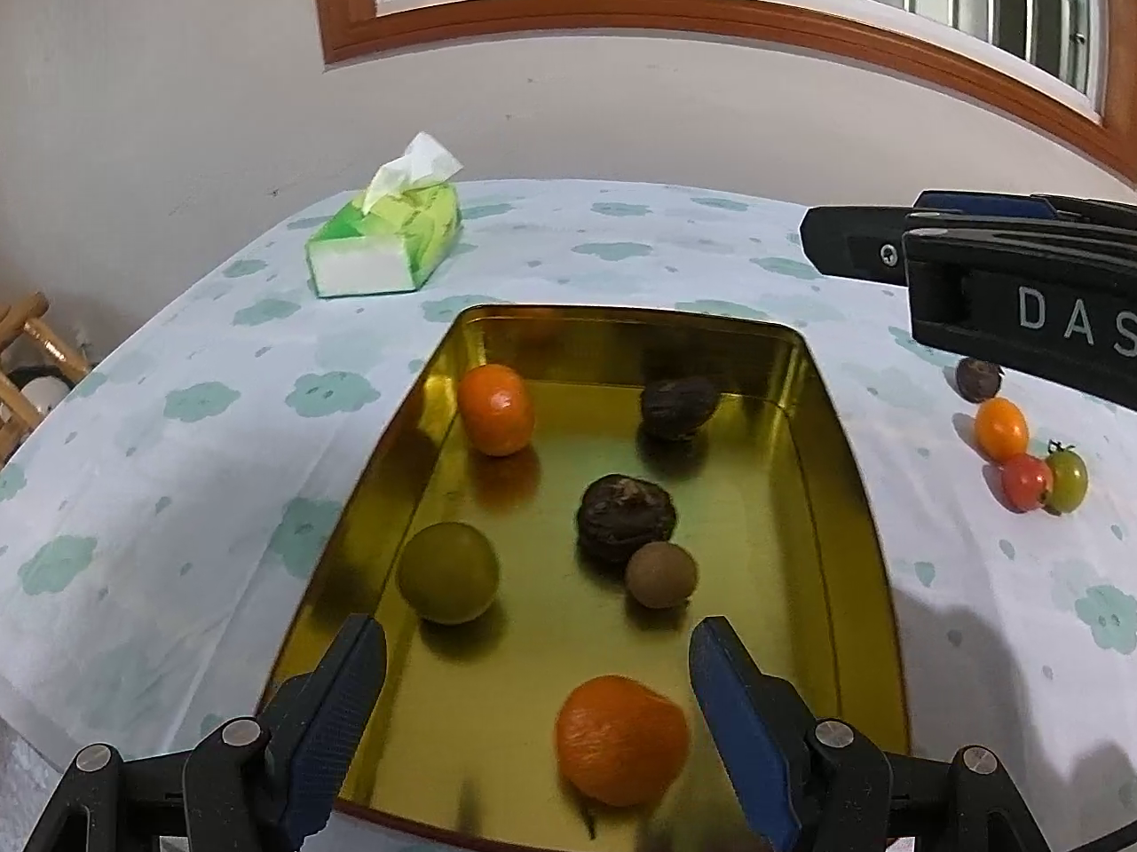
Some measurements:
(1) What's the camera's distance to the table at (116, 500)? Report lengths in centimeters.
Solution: 25.8
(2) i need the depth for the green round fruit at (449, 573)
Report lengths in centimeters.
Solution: 18.0
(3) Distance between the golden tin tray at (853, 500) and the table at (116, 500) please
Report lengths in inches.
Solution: 14.8
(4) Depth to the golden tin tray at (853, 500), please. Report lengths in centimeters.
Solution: 17.3
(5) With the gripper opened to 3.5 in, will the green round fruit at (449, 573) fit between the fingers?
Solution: yes
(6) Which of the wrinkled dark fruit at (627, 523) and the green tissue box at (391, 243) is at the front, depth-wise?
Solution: wrinkled dark fruit
